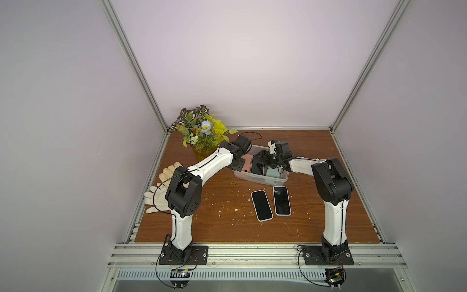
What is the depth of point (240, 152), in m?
0.699
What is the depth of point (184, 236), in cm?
62.0
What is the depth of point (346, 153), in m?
1.153
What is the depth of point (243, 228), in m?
0.829
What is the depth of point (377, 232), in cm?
83.2
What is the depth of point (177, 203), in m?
0.515
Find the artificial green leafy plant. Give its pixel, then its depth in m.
(202, 131), 0.870 m
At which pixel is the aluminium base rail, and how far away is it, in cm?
(276, 262), 74.1 cm
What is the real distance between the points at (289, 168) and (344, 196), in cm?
24.7
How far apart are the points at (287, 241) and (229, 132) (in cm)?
57.2
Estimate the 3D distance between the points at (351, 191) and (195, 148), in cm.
68.8
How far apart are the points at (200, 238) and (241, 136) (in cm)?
51.3
